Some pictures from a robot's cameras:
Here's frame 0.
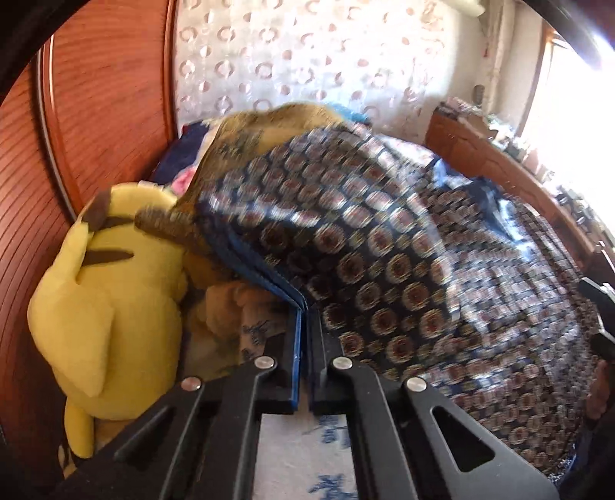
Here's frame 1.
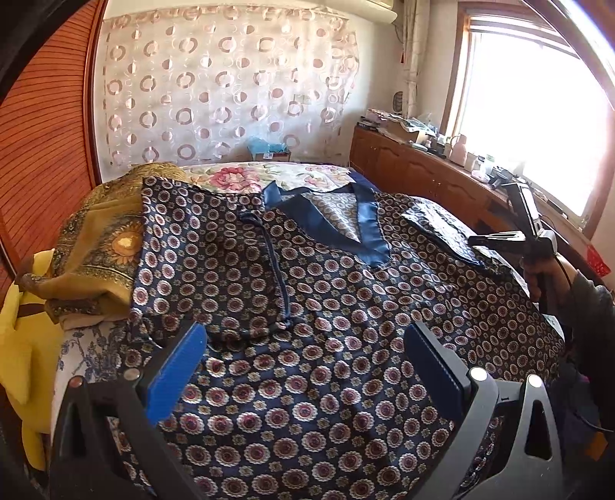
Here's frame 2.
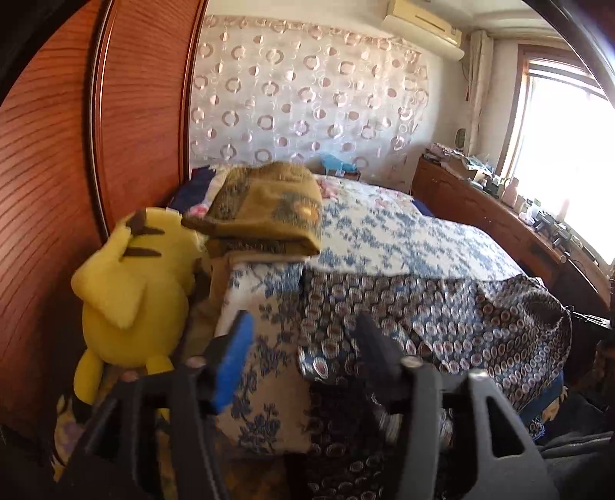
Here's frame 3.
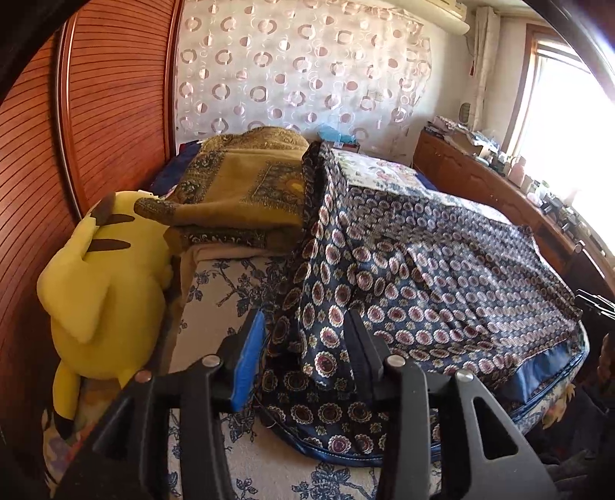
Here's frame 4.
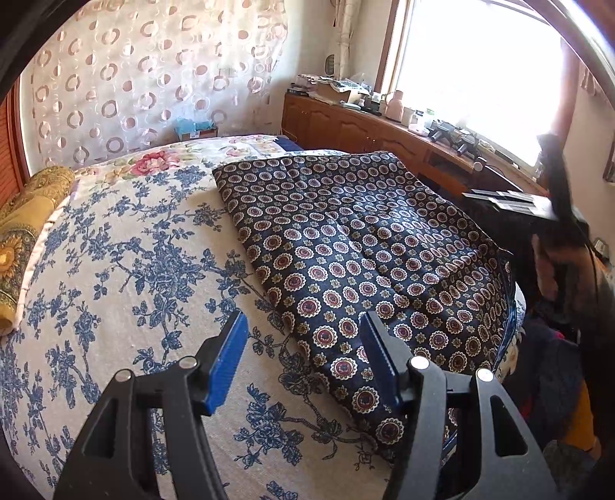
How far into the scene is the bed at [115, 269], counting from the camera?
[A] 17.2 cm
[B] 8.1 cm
A
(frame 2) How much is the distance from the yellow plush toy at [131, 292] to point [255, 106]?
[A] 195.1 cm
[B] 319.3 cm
A
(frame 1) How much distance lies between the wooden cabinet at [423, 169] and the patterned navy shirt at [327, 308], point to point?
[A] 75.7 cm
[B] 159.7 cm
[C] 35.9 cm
B
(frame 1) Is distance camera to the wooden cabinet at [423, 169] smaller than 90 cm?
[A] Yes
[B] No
B
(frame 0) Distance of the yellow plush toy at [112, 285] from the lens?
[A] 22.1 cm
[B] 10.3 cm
A
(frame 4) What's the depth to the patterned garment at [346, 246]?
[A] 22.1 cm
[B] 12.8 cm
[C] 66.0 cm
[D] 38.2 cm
A
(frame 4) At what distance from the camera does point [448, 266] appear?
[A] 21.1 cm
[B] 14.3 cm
A
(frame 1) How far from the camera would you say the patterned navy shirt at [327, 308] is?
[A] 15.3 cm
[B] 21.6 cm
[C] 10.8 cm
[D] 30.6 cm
B
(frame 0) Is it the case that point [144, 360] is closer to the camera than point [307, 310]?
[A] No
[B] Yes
A
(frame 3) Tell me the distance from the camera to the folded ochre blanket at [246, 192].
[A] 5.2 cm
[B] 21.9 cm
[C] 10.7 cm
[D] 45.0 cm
B
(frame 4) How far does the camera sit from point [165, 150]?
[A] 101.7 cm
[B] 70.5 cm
A
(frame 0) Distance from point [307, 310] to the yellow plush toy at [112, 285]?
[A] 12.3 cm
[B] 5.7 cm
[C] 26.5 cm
C
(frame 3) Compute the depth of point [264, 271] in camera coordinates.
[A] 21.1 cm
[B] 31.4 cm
A
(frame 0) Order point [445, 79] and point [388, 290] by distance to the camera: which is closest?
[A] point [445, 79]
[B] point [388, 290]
B
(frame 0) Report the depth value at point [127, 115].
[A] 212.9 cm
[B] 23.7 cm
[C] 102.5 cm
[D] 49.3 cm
D
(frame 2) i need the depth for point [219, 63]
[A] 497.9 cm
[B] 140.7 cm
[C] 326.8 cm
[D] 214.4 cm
B
